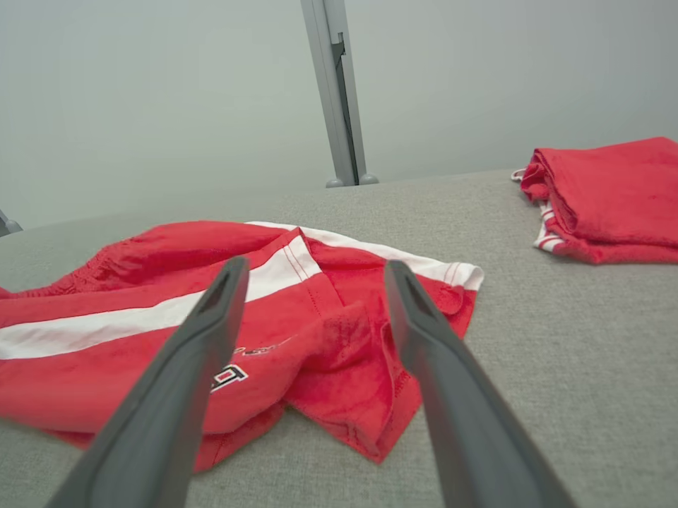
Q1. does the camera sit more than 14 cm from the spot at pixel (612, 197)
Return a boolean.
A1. True

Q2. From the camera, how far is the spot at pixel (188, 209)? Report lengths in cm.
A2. Approx. 45.2 cm.

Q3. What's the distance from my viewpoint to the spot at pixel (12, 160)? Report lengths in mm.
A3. Approx. 798 mm.

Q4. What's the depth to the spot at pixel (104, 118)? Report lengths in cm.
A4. Approx. 69.6 cm.

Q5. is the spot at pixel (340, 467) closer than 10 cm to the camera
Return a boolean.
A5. False

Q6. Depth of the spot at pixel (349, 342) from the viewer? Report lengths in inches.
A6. Approx. 7.5 in.

